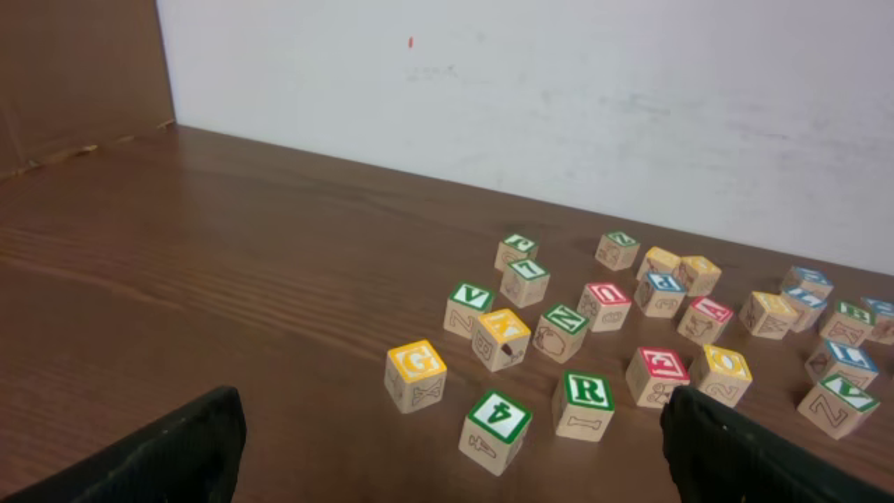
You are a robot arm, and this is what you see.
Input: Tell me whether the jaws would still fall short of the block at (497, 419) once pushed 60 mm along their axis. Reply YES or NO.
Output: YES
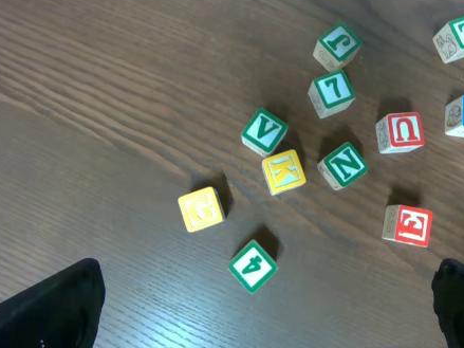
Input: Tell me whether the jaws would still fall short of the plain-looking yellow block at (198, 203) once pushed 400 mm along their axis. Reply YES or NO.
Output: NO
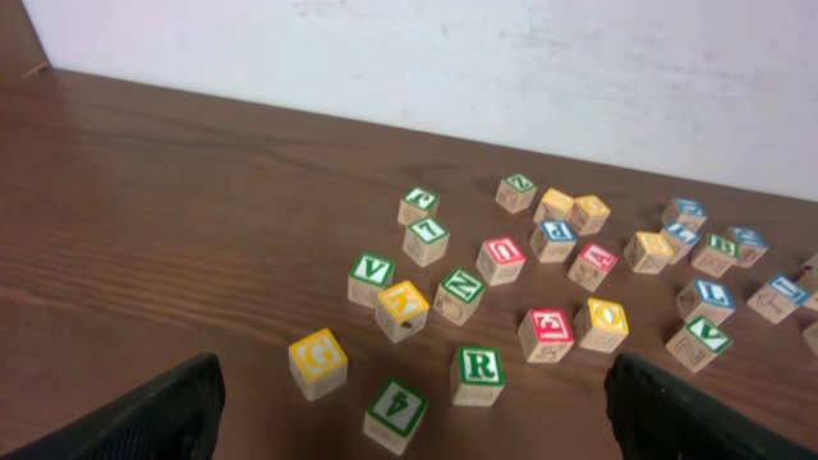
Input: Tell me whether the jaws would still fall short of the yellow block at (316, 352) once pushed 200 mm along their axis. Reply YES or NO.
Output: NO
